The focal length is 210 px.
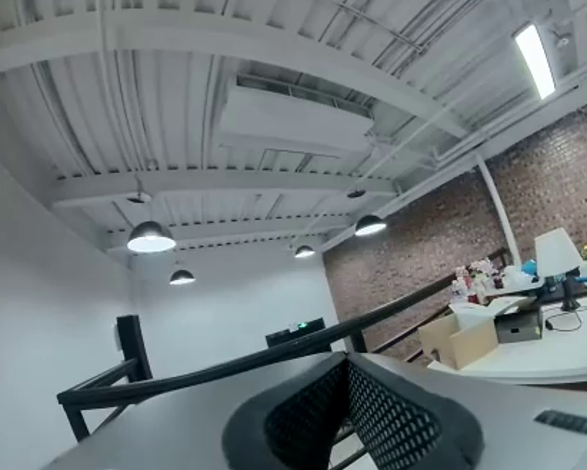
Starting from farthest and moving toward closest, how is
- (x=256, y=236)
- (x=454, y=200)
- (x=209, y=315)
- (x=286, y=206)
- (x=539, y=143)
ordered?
(x=256, y=236)
(x=209, y=315)
(x=286, y=206)
(x=454, y=200)
(x=539, y=143)

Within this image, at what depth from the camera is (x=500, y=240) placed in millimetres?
2367

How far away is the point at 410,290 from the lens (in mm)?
4050

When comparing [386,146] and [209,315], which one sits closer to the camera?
[386,146]

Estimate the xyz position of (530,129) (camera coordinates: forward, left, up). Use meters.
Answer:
(1.759, -3.319, 1.652)

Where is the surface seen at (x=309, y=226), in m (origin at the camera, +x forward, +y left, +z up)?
(4.981, -0.353, 0.198)

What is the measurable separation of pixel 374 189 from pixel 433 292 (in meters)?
2.91

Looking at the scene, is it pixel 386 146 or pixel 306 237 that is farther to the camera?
pixel 306 237

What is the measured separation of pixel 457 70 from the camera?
166.2cm

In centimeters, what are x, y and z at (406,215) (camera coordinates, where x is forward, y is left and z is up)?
(413.8, -236.9, 44.6)

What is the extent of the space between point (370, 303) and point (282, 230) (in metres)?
2.92

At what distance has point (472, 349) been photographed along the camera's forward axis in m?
0.54

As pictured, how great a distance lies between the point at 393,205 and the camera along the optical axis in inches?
167.92

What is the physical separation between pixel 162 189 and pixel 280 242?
14.731 feet

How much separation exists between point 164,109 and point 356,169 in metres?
2.92

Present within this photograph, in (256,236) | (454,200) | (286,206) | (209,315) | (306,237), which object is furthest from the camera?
(306,237)

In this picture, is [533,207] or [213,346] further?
[213,346]

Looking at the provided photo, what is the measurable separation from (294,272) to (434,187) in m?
4.58

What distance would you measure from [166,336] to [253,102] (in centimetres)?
539.9

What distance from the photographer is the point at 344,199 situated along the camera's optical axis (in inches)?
189.23

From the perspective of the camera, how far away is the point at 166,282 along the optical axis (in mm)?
5246

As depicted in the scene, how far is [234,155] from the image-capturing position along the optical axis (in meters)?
2.73

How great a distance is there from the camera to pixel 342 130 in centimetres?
207.1
